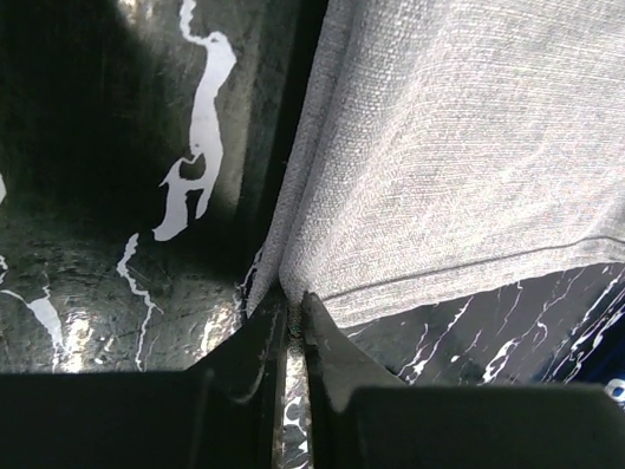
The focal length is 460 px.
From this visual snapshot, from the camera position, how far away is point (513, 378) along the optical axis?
1.149 ft

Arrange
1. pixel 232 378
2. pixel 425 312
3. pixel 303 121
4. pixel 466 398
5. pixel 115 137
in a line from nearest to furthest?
pixel 466 398 → pixel 232 378 → pixel 115 137 → pixel 303 121 → pixel 425 312

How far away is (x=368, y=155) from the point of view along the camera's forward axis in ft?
0.409

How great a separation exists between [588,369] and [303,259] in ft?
1.461

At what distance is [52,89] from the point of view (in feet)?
0.285

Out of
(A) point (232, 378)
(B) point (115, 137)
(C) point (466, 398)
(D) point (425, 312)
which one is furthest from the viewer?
(D) point (425, 312)

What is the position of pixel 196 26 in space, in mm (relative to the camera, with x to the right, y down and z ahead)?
(-24, -43, 94)

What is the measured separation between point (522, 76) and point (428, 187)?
0.046 metres

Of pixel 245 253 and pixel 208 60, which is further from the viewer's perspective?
pixel 245 253

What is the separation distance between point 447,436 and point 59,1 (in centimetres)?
9.1

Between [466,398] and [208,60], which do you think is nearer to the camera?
[466,398]

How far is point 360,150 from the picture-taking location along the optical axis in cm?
12.2

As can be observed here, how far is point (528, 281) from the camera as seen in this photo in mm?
258

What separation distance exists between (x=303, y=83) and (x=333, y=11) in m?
0.018

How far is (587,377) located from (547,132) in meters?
0.392

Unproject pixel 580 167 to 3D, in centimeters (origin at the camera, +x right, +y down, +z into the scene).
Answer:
(11.8, -3.0, 20.3)

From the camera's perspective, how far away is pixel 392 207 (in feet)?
0.499

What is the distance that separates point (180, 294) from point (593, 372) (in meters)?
0.475

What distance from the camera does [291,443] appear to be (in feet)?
0.727

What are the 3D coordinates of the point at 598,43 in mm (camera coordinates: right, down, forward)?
(99, -66, 161)

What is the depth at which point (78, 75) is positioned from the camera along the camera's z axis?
0.088m

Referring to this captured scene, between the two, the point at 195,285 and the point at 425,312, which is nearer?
the point at 195,285

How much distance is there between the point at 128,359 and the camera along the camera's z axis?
0.136 m
